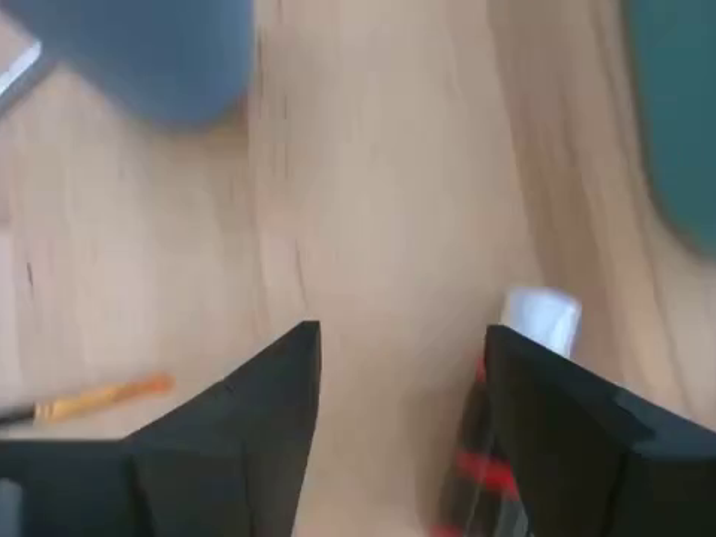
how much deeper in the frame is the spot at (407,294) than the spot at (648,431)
Close to 131mm.
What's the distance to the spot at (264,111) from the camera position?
Depth: 198mm.
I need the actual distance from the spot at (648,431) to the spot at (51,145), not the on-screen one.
About 215mm.
